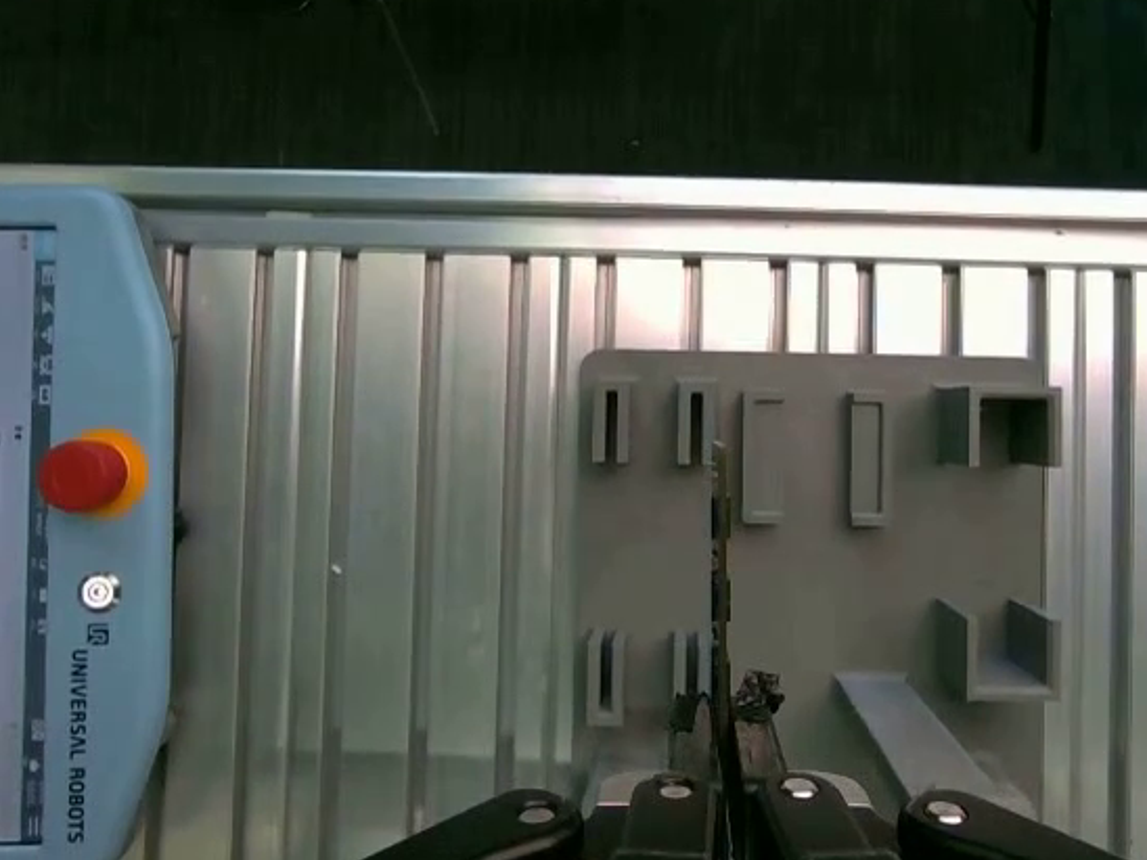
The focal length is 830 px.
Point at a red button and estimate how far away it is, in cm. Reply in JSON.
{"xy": [84, 473], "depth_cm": 32.4}
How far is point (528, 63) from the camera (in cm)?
117.3
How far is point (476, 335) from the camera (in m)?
0.379
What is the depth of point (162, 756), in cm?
37.4
